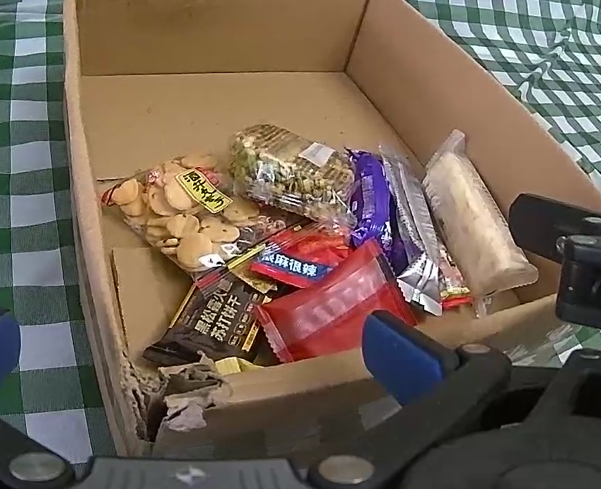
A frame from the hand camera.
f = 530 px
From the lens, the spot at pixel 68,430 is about 9.9 inches away.
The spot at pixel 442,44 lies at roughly 15.5 inches from the camera.
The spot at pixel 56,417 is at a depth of 10.0 inches.
